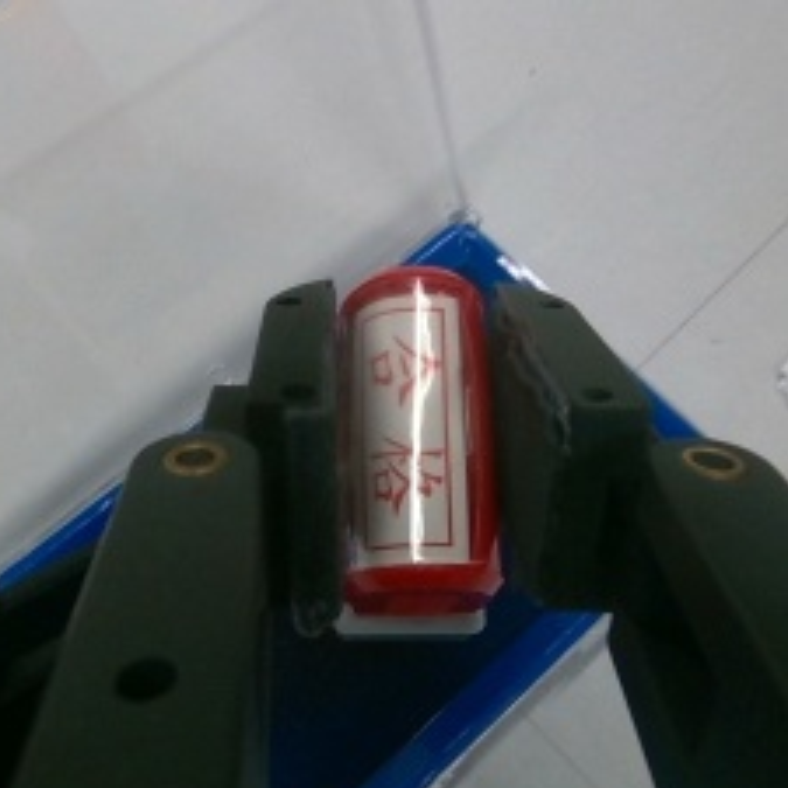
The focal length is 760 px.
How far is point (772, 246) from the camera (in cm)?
18.8
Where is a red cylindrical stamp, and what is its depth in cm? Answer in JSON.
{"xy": [418, 446], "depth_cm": 10.2}
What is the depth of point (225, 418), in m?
0.093
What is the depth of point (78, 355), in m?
0.183
